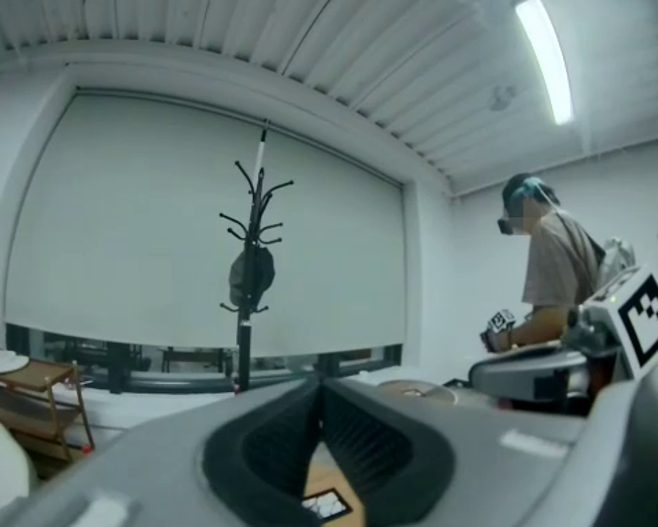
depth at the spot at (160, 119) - 1.2 m
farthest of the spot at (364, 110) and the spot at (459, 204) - the spot at (459, 204)
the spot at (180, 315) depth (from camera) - 1.1 m
